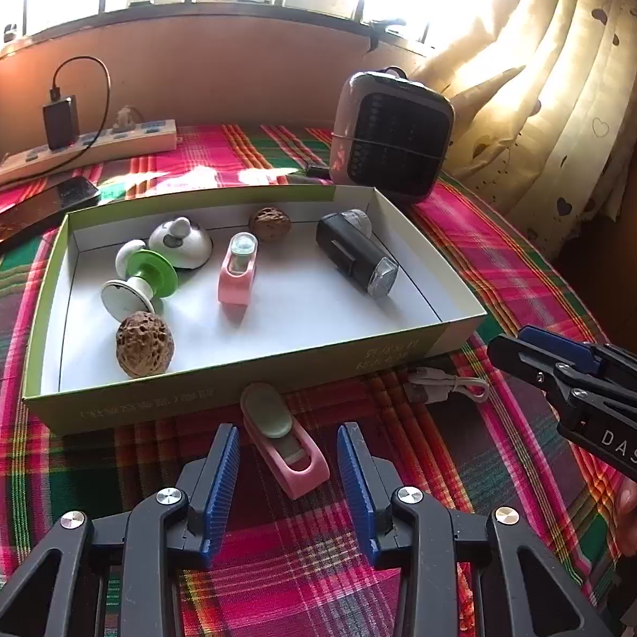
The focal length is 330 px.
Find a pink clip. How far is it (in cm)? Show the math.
Position in the image: (285, 443)
Edge pixels: (248, 386), (313, 489)
Span in the image = sqrt((313 - 248)**2 + (489 - 386)**2) = 122 px
Real span ~ 4.9 cm
Distance from the camera = focal length * real span / span in the image = 330 * 4.9 / 122 = 13.3 cm
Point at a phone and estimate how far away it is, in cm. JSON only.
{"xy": [19, 225], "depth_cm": 20.1}
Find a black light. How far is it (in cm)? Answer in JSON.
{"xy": [353, 252], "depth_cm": 20.2}
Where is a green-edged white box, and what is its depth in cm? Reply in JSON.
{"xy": [234, 394], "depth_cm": 14.2}
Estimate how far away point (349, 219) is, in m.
0.222
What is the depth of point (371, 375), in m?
0.176
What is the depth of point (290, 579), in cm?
11.0
